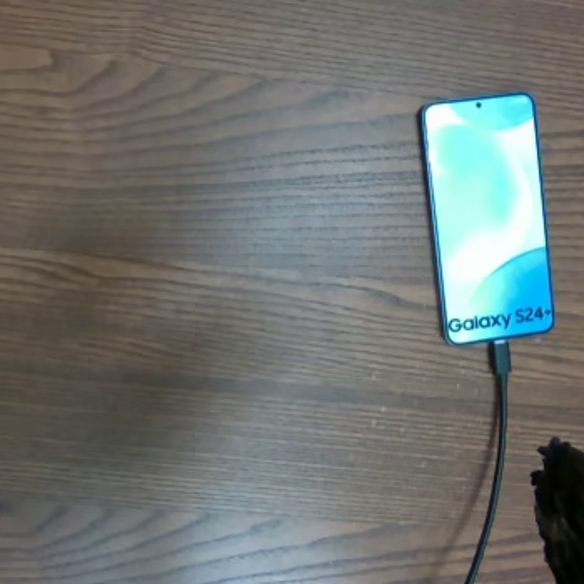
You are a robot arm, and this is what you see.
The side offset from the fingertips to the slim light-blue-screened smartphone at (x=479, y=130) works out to 5.8 inches to the right.
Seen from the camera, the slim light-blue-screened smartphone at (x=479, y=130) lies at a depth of 13.5 inches.
